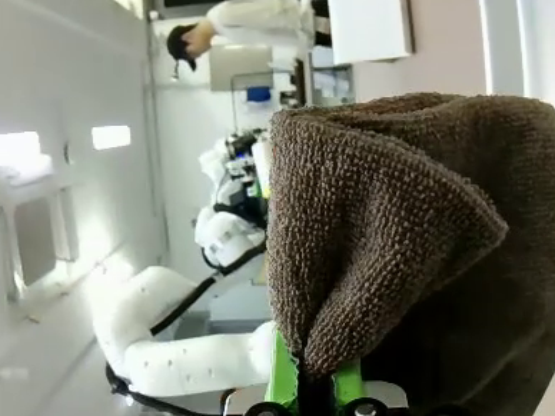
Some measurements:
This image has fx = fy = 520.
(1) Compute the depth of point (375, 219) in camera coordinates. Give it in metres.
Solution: 0.119
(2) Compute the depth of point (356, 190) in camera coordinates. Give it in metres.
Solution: 0.120
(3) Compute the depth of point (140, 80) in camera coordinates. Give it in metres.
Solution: 5.722
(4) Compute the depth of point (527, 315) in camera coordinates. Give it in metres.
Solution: 0.135
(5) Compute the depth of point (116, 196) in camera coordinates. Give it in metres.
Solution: 4.691
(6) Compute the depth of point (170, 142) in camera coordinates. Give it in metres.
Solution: 6.075
